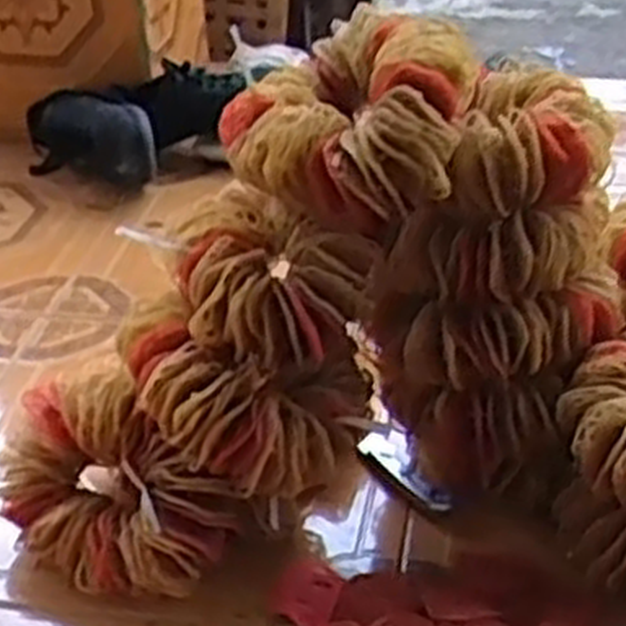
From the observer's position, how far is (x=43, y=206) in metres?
1.412

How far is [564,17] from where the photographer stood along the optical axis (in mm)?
2496

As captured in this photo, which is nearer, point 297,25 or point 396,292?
point 396,292

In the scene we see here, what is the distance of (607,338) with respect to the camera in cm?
83.2

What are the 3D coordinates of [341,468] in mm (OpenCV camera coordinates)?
(20, 109, 787)

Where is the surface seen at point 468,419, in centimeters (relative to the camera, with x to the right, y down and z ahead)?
(11.2, 7.7, 80.3)

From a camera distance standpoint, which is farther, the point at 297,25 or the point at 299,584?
the point at 297,25

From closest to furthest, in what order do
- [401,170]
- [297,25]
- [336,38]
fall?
[401,170]
[336,38]
[297,25]

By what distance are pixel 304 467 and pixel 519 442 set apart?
159 mm

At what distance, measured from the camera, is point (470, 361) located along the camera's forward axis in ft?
2.592

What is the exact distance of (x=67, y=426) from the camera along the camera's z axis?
0.819 metres

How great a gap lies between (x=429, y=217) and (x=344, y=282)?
72 mm

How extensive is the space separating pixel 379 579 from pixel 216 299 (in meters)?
0.239

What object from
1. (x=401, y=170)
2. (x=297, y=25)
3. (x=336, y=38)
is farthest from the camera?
(x=297, y=25)

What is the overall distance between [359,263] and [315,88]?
0.454 ft

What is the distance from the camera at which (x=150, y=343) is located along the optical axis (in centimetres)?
78.0

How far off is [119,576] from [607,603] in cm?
34.5

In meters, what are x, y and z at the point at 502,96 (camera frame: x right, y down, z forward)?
(0.138, -0.156, 0.820)

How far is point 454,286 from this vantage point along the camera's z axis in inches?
30.56

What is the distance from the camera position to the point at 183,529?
2.548ft

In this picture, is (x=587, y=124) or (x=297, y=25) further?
(x=297, y=25)

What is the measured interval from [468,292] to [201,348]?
18.6 cm

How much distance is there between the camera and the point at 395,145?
734mm
